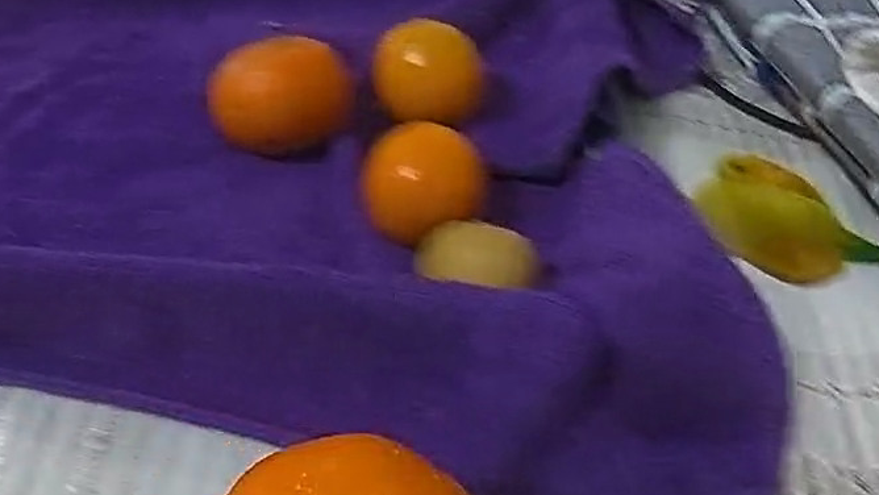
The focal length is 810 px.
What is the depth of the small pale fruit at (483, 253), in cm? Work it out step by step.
Actual span ≈ 2.7 cm
Edge pixels: (420, 245), (539, 261)
Span in the image = √((539 − 420)² + (261 − 245)²) = 120 px
Depth = focal length × actual span / span in the image = 810 × 2.7 / 120 = 18.2 cm
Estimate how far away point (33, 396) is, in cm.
18.7
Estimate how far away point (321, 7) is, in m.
0.30
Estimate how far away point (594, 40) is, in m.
0.23
